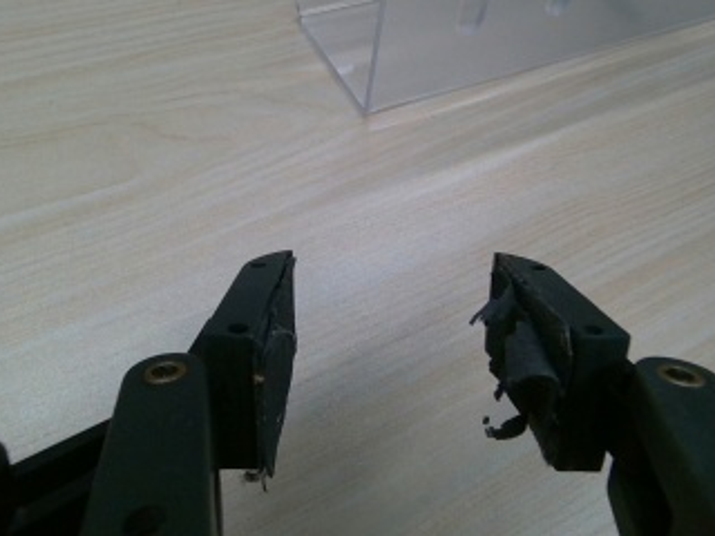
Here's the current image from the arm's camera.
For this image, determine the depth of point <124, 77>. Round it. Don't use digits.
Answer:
nineteen centimetres
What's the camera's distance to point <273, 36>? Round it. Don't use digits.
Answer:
twenty-two centimetres
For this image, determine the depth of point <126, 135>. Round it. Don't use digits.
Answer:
eighteen centimetres
